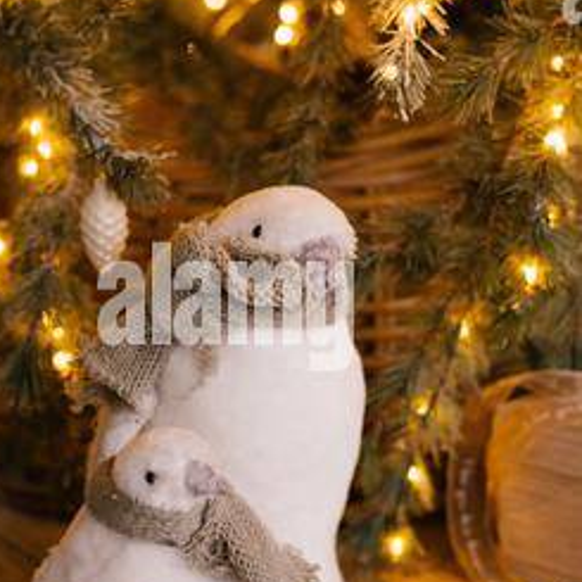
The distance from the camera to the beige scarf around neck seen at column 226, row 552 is 4.7 feet.
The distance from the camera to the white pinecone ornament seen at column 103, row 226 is 5.4 feet.
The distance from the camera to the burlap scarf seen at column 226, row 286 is 4.9 feet.
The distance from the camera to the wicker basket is 6.3 feet.
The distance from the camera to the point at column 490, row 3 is 5.6 feet.
